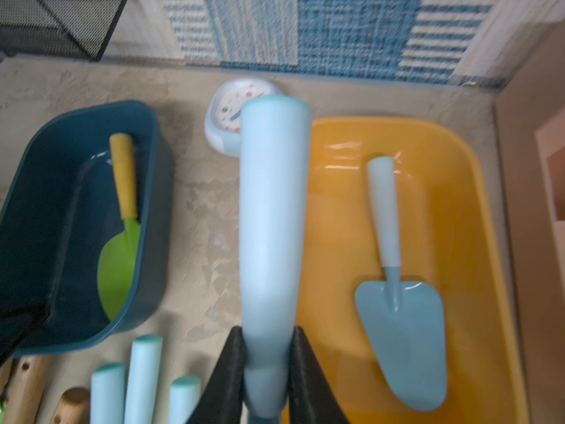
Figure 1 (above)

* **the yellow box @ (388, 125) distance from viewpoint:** 0.234 m
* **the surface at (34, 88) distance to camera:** 0.401 m
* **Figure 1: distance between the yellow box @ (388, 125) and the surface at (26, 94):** 0.600 m
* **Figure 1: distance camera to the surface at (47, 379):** 0.230 m
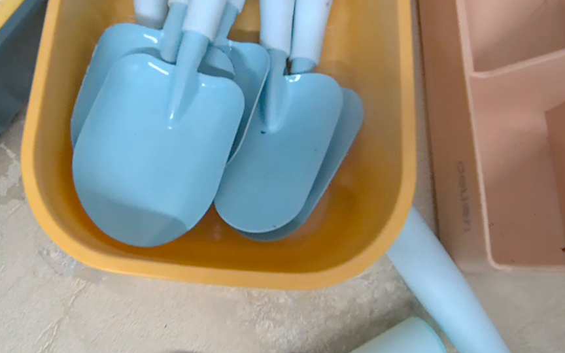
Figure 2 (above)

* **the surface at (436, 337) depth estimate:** 0.227 m
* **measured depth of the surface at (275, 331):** 0.239 m
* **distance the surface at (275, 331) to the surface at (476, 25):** 0.186 m
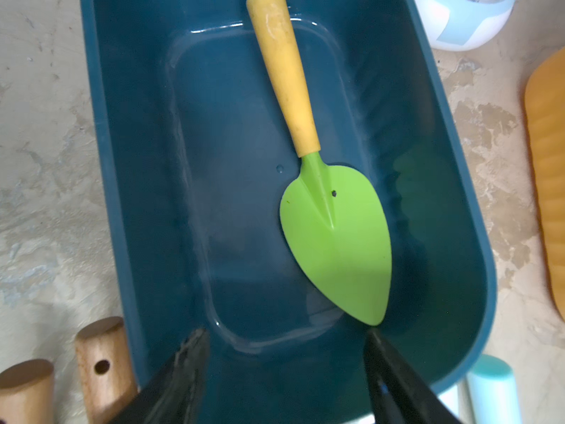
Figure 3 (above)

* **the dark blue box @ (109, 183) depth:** 0.102 m
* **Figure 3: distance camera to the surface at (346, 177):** 0.169 m
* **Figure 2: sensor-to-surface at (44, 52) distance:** 0.183 m
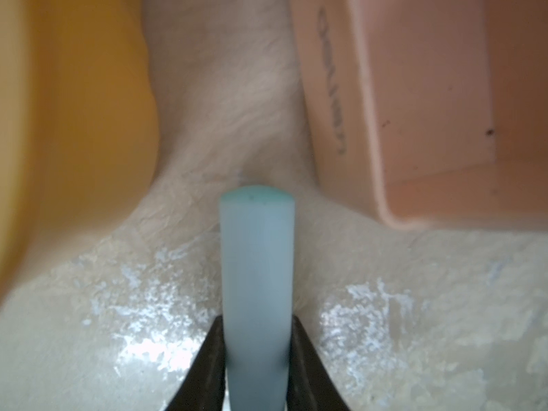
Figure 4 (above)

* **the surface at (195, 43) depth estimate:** 0.082 m
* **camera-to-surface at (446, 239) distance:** 0.100 m
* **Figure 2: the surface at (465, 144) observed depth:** 0.228 m
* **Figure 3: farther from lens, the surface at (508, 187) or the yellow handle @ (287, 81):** The surface at (508, 187)
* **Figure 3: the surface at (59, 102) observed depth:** 0.167 m
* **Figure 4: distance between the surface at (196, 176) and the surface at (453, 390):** 0.141 m
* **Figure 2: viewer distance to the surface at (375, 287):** 0.251 m
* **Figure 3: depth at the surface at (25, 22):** 0.171 m
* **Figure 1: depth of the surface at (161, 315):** 0.244 m
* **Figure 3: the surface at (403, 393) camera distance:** 0.066 m
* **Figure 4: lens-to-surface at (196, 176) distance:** 0.089 m
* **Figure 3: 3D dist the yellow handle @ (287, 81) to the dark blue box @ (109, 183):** 0.107 m
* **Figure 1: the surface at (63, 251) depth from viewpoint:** 0.275 m
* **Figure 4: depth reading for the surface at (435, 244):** 0.100 m
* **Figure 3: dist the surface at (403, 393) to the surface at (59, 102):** 0.242 m
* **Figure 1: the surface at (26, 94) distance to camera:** 0.397 m
